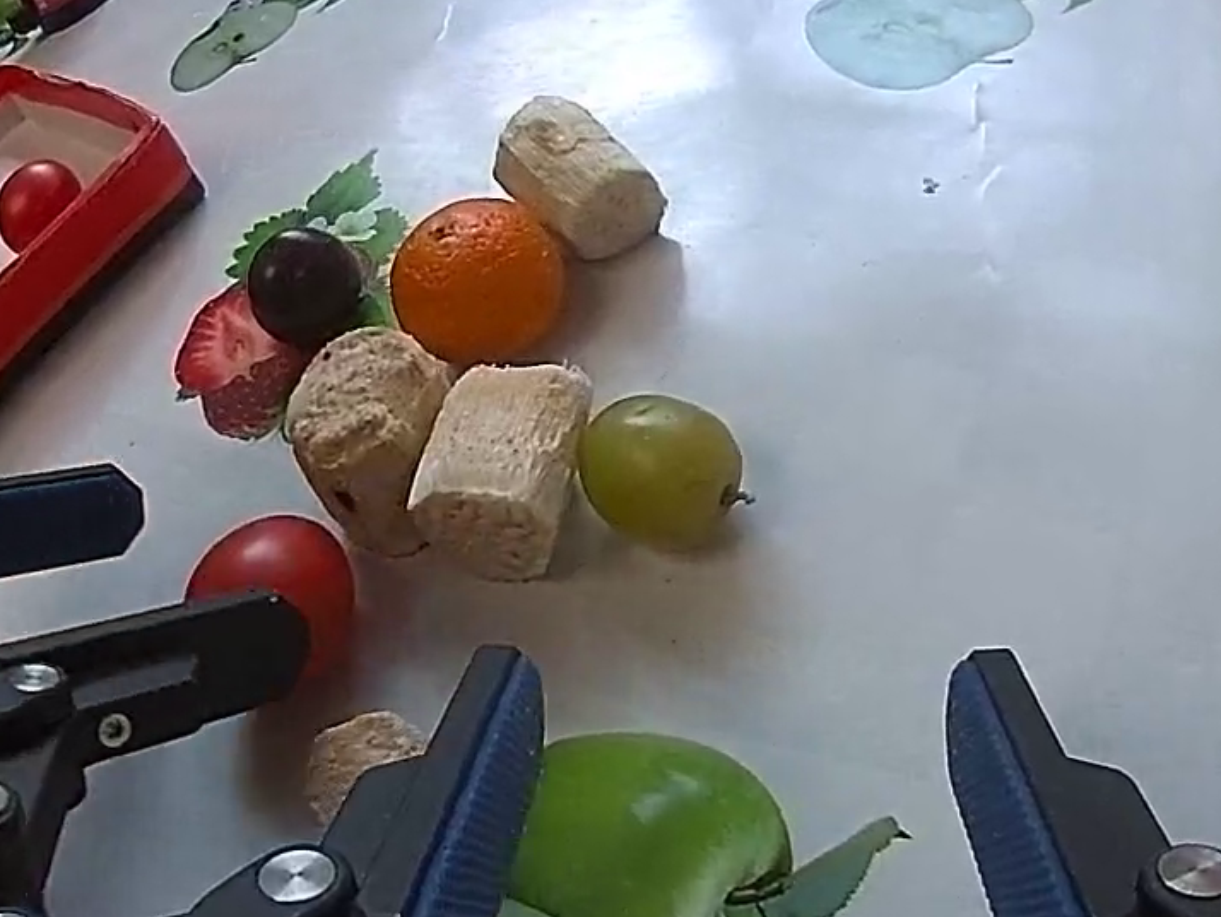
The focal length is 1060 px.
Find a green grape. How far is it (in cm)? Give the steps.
Pixel: (659, 462)
Edges: (584, 435), (736, 504)
Span in the image = √((736 − 584)² + (504 − 435)²) = 167 px
Actual span ≈ 2.8 cm
Distance = focal length × actual span ÷ span in the image = 1060 × 2.8 ÷ 167 = 17.8 cm
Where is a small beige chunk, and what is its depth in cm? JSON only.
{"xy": [365, 401], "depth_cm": 18.6}
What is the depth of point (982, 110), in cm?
24.0
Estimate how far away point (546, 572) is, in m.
0.186
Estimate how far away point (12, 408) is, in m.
0.254
